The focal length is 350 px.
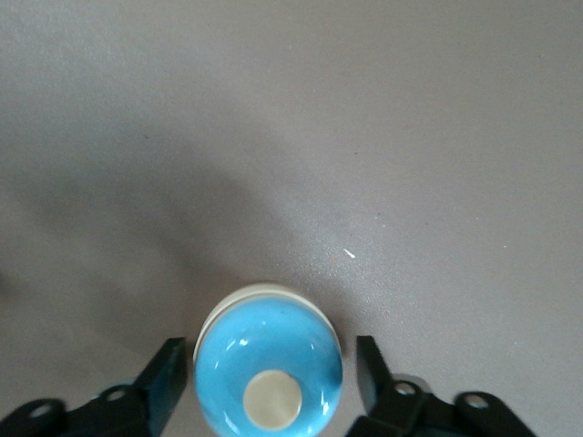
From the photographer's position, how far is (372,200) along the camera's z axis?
0.538 feet

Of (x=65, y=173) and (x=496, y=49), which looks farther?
(x=496, y=49)

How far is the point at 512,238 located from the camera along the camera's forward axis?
17.4cm

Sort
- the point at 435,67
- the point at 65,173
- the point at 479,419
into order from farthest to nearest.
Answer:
the point at 435,67, the point at 65,173, the point at 479,419

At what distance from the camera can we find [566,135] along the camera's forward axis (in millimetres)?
177

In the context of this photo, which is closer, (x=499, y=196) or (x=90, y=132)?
(x=90, y=132)

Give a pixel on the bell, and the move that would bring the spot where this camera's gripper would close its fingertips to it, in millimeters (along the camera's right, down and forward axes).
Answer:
[268,362], offset (2, -9, -39)

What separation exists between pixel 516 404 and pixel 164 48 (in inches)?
9.37

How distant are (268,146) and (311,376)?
0.096 meters

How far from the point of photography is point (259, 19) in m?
0.156

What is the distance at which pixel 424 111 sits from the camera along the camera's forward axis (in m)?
0.167

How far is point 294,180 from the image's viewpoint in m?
0.159

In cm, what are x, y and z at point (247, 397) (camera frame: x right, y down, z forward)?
(-1.6, 6.1, 12.0)

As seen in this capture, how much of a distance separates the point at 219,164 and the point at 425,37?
11.5 cm

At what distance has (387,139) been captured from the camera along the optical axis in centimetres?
16.5

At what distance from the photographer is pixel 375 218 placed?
16.4 centimetres

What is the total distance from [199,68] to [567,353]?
22.6 centimetres

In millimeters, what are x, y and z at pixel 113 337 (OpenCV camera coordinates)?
(-77, 50, 150)
